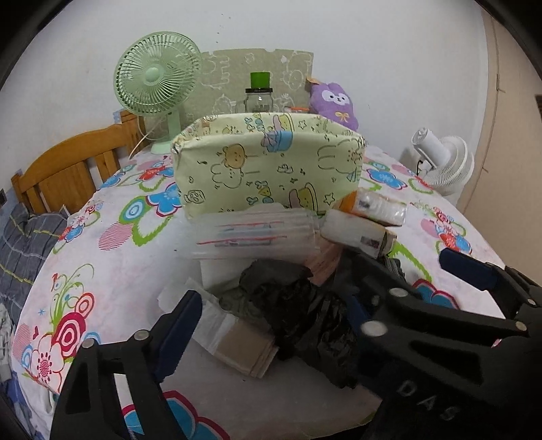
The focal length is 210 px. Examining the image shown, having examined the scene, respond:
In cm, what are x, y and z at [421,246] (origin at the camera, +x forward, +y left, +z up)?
(20.2, -17.6, -1.1)

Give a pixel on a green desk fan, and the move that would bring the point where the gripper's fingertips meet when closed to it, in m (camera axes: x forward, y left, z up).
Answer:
(157, 76), offset (0.155, 0.240, 0.368)

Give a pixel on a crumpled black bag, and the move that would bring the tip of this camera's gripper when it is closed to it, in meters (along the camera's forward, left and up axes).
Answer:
[305,314], offset (-0.018, -0.019, -0.010)

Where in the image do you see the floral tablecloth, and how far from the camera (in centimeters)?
[112,270], 16.9 centimeters

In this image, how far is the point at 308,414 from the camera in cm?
9.0

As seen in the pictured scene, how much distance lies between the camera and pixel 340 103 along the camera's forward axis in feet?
1.612

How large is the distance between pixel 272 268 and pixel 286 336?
4.2 centimetres

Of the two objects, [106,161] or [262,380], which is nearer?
[262,380]

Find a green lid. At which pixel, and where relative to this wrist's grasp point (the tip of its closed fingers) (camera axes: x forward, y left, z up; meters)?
[260, 80], offset (0.284, 0.031, 0.427)

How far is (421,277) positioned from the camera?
0.168 m

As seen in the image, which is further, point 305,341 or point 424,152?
point 424,152

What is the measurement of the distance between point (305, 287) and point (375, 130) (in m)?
0.790

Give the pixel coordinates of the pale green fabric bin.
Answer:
(271, 169)

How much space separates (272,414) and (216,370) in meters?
0.046

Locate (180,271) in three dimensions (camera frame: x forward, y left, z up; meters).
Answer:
(0.175, 0.084, -0.031)

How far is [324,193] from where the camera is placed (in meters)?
0.218

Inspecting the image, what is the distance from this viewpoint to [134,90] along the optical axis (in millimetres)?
292

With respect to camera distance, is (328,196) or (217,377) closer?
(217,377)

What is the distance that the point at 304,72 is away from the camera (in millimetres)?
506

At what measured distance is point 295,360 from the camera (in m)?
0.119

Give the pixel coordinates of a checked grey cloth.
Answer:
(24, 244)

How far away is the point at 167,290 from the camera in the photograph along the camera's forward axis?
0.453 ft

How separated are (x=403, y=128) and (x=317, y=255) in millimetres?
854
